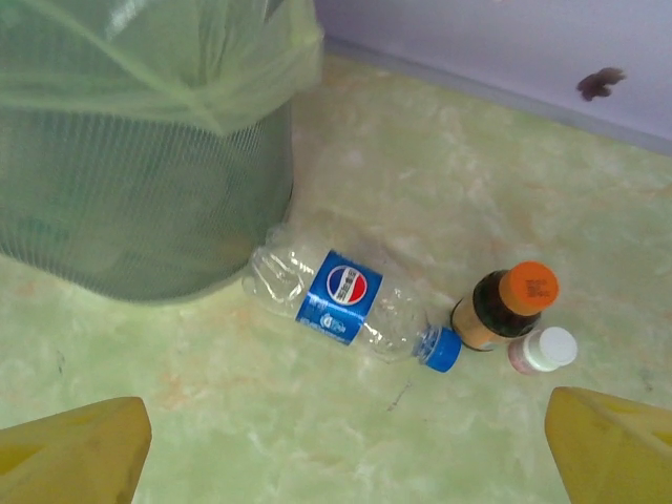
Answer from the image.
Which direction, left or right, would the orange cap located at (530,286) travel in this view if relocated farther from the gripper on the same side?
right

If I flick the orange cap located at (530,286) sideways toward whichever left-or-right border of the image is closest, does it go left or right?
right

